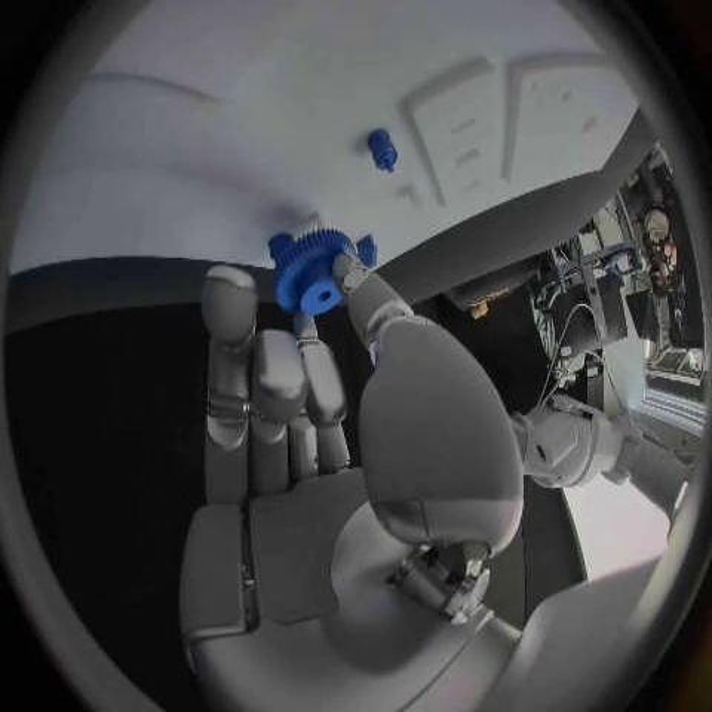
Euclidean the small blue peg located at x=383, y=146–the gear located at x=309, y=273 = 76 mm
the gear located at x=309, y=273 z-depth = 123 mm
camera range to the spot at x=445, y=162 = 103 mm
direct distance the spot at x=282, y=169–the spot at x=417, y=152 = 85 mm
the small blue peg located at x=383, y=146 distance from viewpoint = 84 mm
the spot at x=411, y=257 → the spot at x=470, y=203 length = 121 mm
the spot at x=306, y=229 distance from lens = 149 mm
